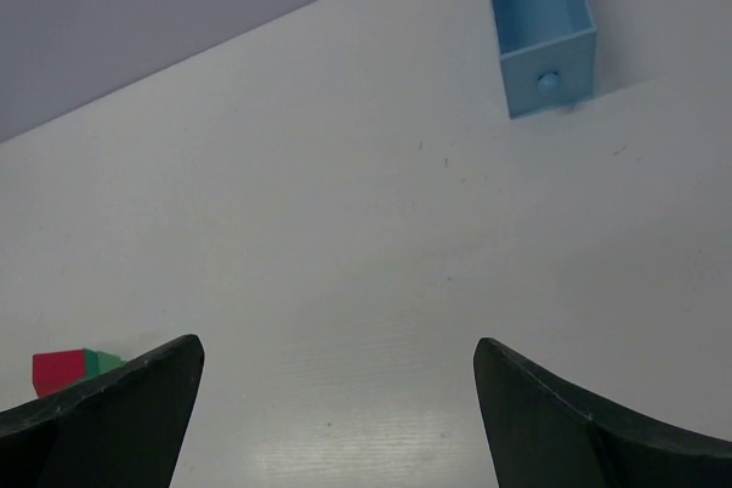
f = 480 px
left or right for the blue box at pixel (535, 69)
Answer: right
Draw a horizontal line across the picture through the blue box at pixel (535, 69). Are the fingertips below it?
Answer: yes
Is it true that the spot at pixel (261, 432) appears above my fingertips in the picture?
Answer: no
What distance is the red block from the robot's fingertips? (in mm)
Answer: 395 millimeters
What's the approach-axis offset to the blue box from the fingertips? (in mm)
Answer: 319 millimeters
